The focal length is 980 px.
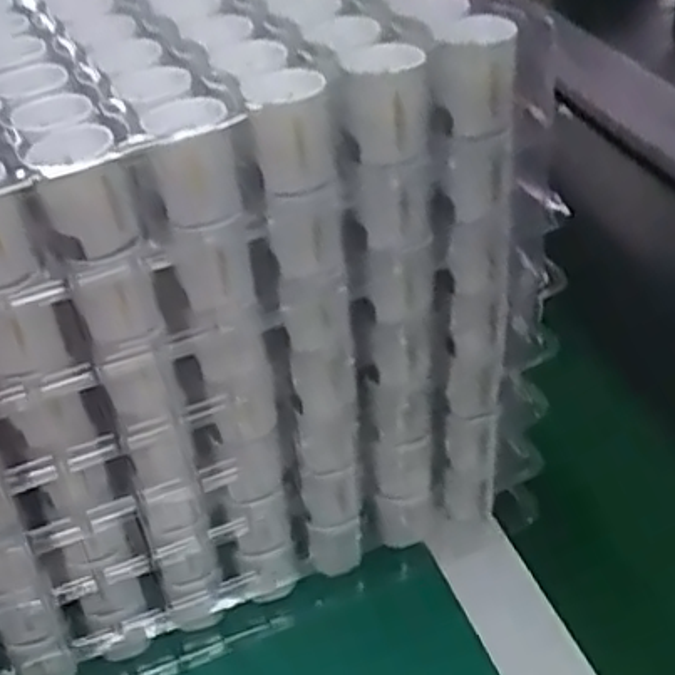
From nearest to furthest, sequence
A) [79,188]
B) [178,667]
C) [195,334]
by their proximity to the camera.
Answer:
[79,188]
[195,334]
[178,667]

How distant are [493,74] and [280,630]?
0.904ft

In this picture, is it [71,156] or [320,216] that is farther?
[320,216]

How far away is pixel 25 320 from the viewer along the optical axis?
345mm

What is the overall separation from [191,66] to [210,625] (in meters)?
0.261

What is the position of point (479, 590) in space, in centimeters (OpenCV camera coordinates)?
(7.8, 13.9, 53.0)

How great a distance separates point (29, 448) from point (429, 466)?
0.197 m

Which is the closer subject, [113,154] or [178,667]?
[113,154]

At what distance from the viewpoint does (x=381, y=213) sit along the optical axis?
0.405m

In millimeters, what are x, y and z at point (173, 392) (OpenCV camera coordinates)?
(-67, 23, 395)

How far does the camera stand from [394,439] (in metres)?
0.473

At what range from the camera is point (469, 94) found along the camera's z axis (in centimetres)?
40.2

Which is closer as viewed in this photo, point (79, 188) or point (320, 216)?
point (79, 188)

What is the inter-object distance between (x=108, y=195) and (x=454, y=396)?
205 millimetres

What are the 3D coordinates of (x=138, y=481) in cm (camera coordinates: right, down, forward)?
(-8.7, 6.2, 41.5)

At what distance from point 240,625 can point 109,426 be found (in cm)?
15.2

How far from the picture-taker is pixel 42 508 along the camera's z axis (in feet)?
1.310

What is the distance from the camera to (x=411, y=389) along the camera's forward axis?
45.8 cm

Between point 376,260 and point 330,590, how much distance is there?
0.178 m

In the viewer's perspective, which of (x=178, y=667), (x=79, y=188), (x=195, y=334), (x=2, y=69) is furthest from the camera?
(x=178, y=667)

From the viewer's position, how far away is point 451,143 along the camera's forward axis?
415 mm

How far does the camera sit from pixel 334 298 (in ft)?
1.304

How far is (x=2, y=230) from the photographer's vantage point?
13.46 inches
